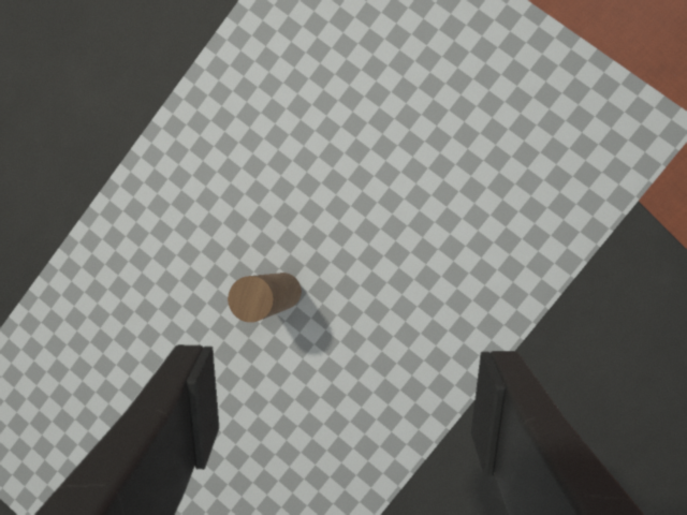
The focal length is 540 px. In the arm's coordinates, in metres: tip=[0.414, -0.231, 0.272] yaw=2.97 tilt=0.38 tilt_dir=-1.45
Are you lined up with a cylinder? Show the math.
Cylinder: pixel (263, 295)
Spot straight below the gripper: (390, 300)
Error right in the picture ≈ -0.073 m
Error up in the picture ≈ 0.008 m
Picture right, in the arm's axes = (cos(yaw), sin(yaw)) = (cos(2.97), sin(2.97)) = (-0.985, 0.171)
Picture up, in the arm's axes = (-sin(yaw), cos(yaw)) = (-0.171, -0.985)
Move = error right * picture right + error up * picture up = -0.073 * (-0.985, 0.171) + 0.008 * (-0.171, -0.985) = (0.071, -0.020) m
New position = tip + move = (0.414, -0.231) + (0.071, -0.020) = (0.485, -0.251) m
Distance to move = sqrt(0.071^2 + (-0.020)^2) = 0.074 m
Lined up (within 0.02 m)? 0.074 >= 0.02, so no
